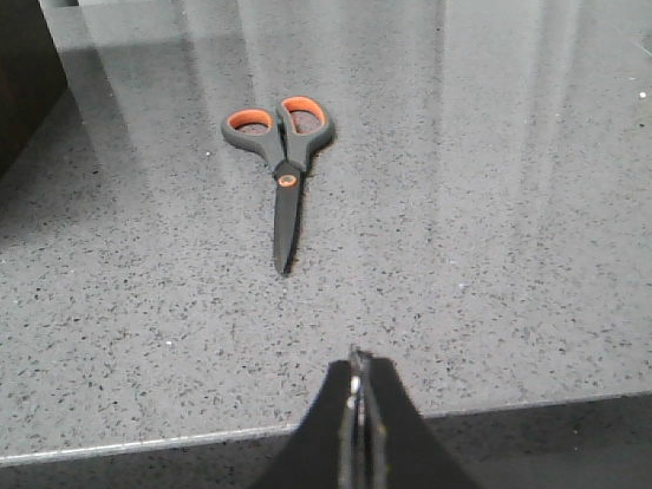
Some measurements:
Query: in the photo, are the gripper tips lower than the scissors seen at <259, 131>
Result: yes
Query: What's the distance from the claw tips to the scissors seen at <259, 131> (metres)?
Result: 0.345
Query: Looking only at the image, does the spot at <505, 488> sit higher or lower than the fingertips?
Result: lower
